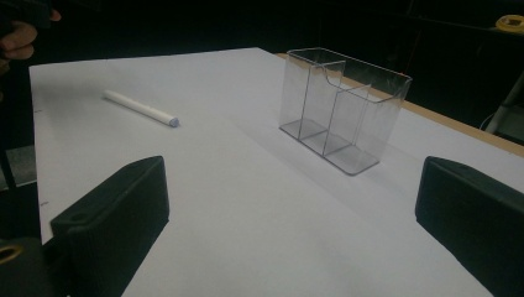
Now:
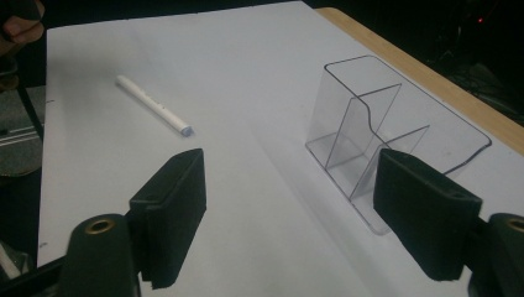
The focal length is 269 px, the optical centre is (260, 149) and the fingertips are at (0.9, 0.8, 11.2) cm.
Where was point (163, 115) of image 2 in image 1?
[150, 114]
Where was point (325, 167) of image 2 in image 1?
[298, 139]
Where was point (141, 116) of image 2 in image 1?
[128, 117]
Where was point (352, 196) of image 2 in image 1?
[324, 154]
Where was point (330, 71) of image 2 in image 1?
[292, 57]
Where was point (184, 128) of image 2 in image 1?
[172, 119]
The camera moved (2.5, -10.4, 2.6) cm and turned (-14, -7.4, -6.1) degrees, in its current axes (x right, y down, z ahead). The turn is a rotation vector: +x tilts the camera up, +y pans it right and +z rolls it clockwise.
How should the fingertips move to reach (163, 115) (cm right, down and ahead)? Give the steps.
In image 1: (150, 114)
Lens distortion: small
With the camera's turn undone = (150, 114) rotated by (14, 7.4, 6.1) degrees = (191, 36)
Disparity in y = 36 - 115 = -79 px
Pixels from centre = 36 - 149 = -113 px
Depth = (focal length · move down - pixels from centre · move ahead) / disparity = (269 · (-10.4) - (-113) · 2.6) / (-79) = (-2797.6 - (-293.8)) / (-79) = -2503.8 / (-79) = 31.7 cm
Right of the camera = (x - centre x) · depth / focal length = (163 - 260) · 31.7 / 269 = -11.4 cm
Down from the camera = (y - centre y) · depth / focal length = (115 - 149) · 31.7 / 269 = -4.0 cm
Offset = (right, down, depth) - fingertips = (-11.4, -4.0, 31.7) - (0.9, 0.8, 11.2) = (-12.3, -4.8, 20.5) cm
Between the fingers? no
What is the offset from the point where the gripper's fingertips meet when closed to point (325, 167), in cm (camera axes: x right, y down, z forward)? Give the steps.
In image 1: (298, 139)
Lens distortion: small
With the camera's turn undone = (298, 139) rotated by (14, 7.4, 6.1) degrees = (341, 76)
Disparity in y = 76 - 167 = -91 px
Pixels from centre = 76 - 149 = -73 px
Depth = (focal length · move down - pixels from centre · move ahead) / disparity = (269 · (-10.4) - (-73) · 2.6) / (-91) = (-2797.6 - (-189.8)) / (-91) = -2607.8 / (-91) = 28.7 cm
Right of the camera = (x - centre x) · depth / focal length = (325 - 260) · 28.7 / 269 = 6.9 cm
Down from the camera = (y - centre y) · depth / focal length = (167 - 149) · 28.7 / 269 = 1.9 cm
Offset = (right, down, depth) - fingertips = (6.9, 1.9, 28.7) - (0.9, 0.8, 11.2) = (6.0, 1.1, 17.5) cm
Between the fingers? no
